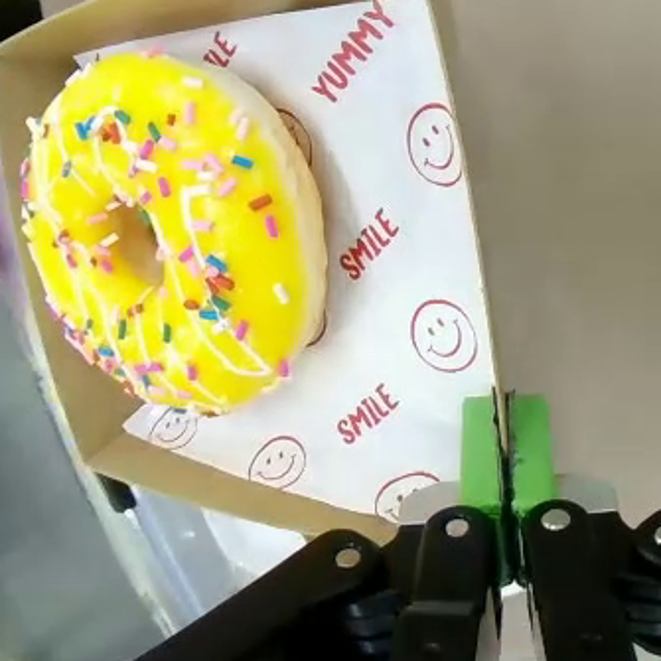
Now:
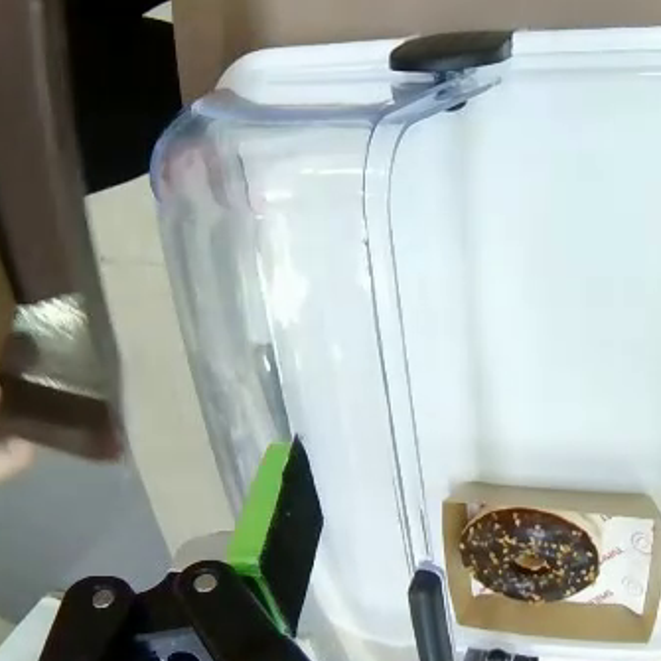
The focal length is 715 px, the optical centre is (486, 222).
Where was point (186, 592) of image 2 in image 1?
on the gripper
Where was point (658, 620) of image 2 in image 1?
hidden
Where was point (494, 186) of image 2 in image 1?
hidden
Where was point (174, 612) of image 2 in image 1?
on the gripper
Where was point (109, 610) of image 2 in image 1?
on the gripper
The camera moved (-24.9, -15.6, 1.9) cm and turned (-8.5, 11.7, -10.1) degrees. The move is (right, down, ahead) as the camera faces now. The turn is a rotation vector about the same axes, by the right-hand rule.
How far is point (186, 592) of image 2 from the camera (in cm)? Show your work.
In image 1: it moves with the camera, so can't triangulate
Depth ≈ 8.7 cm
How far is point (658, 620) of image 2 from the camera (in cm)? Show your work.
In image 1: hidden, so can't triangulate
Depth ≈ 44.7 cm
